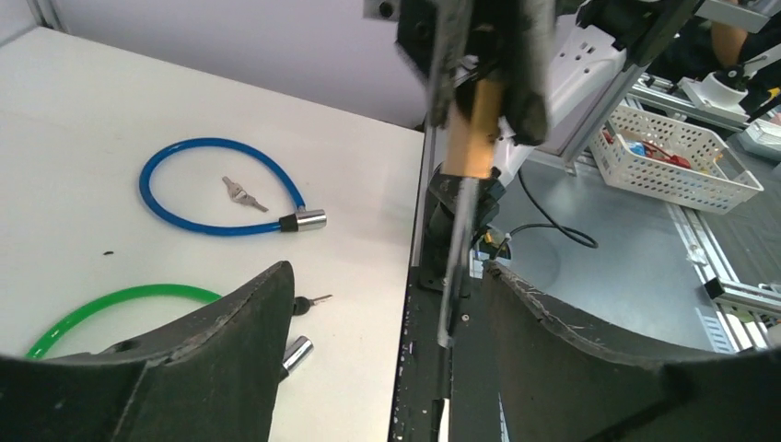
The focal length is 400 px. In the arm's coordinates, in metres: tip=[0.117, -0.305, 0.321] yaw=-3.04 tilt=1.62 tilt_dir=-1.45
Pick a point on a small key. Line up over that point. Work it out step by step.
Small key: at (305, 304)
Going straight down, the gripper lands: below the image
Gap right in the image ≈ -0.035 m
Gap up in the image ≈ 0.153 m
Image right, in the arm's axes = (cos(yaw), sin(yaw)) = (cos(-3.04), sin(-3.04)) = (-0.995, -0.101)
Image up, in the arm's axes = (-sin(yaw), cos(yaw)) = (0.101, -0.995)
Move = gap right × image right + gap up × image up = -0.035 × (-0.995, -0.101) + 0.153 × (0.101, -0.995) = (0.050, -0.149) m
Target = tip + move = (0.117, -0.305) + (0.050, -0.149) = (0.167, -0.454) m
Length of the move = √(0.050² + (-0.149)²) = 0.157 m
Lined up before moving (within 0.02 m)? 0.157 ≥ 0.02, so no
